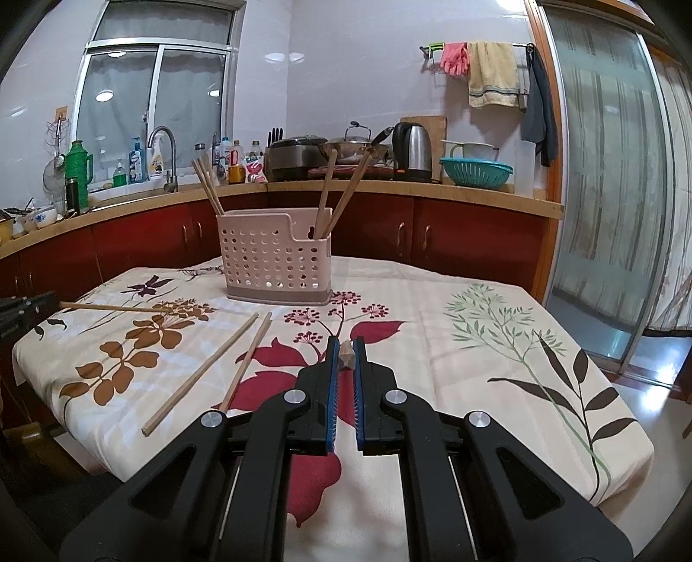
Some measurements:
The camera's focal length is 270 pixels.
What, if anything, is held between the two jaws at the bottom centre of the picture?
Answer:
The jaws are gripping a thin wooden stick, seen end-on.
the depth at the table at 475,368? Give it in centimeters. Roughly is fine.
Answer:
27 cm from the camera.
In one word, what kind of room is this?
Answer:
kitchen
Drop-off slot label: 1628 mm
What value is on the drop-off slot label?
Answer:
The drop-off slot label says 1628 mm.
What is the distance between the camera and the pink holder at 276,260? Give it in centimeters. Roughly is fine.
Answer:
About 40 cm from the camera.
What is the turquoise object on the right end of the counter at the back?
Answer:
a plastic basket
